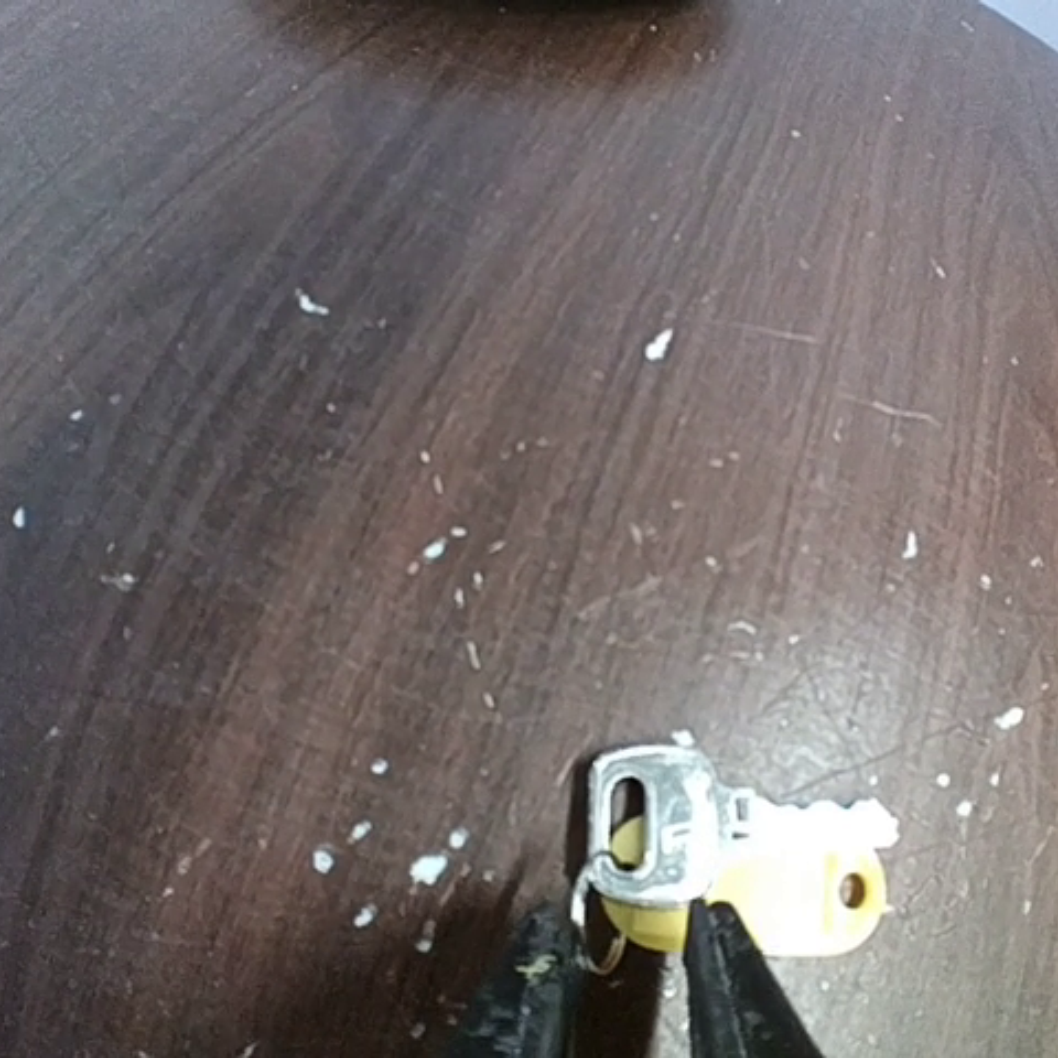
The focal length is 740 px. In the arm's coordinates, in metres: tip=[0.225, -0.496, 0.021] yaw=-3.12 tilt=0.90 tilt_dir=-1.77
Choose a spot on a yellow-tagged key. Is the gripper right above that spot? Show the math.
Yellow-tagged key: at (807, 893)
Spot straight below the gripper: (616, 924)
Gap right in the picture ≈ 0.031 m
Gap up in the picture ≈ 0.004 m
Picture right, in the arm's axes = (cos(yaw), sin(yaw)) = (cos(-3.12), sin(-3.12)) = (-1.000, -0.022)
Picture up, in the arm's axes = (-sin(yaw), cos(yaw)) = (0.022, -1.000)
Move = gap right · picture right + gap up · picture up = 0.031 · (-1.000, -0.022) + 0.004 · (0.022, -1.000) = (-0.031, -0.005) m
Goal = tip + move = (0.225, -0.496) + (-0.031, -0.005) = (0.194, -0.501) m
Length of the move = √((-0.031)² + (-0.005)²) = 0.031 m
Lined up (within 0.02 m)? 0.031 ≥ 0.02, so no
